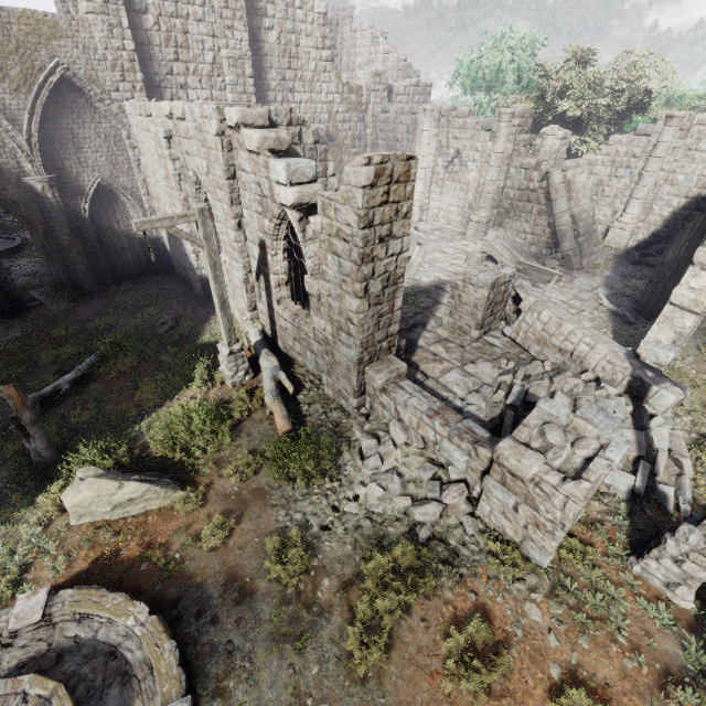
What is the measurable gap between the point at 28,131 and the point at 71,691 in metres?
17.4

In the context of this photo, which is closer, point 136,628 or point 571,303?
point 136,628

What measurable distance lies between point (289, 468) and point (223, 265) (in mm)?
8714

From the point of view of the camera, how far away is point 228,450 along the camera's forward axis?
794cm

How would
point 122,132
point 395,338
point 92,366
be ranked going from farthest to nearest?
1. point 122,132
2. point 92,366
3. point 395,338

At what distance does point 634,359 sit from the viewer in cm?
922

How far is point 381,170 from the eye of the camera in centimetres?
585

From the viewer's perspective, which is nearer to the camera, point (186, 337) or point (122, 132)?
point (186, 337)

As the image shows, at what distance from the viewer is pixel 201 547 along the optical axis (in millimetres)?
6191

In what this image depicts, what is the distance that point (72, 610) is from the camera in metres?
5.04

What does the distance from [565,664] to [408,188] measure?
7.70 m

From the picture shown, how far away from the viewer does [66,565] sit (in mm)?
6059

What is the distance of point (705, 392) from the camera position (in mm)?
9391

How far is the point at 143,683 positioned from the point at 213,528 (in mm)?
2190

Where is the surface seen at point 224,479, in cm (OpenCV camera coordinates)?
(-270, 266, 742)

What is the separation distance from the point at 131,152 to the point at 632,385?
20.5 meters

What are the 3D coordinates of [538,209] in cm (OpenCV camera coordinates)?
(911, -705, 1730)

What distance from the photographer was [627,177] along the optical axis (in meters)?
18.2

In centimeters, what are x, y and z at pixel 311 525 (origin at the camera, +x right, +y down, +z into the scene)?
(-76, 317, 649)

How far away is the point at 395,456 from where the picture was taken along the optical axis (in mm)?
7281

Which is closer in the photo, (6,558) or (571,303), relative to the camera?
(6,558)

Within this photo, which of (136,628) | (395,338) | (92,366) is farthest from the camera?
(92,366)

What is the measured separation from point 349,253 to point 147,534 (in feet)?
21.0
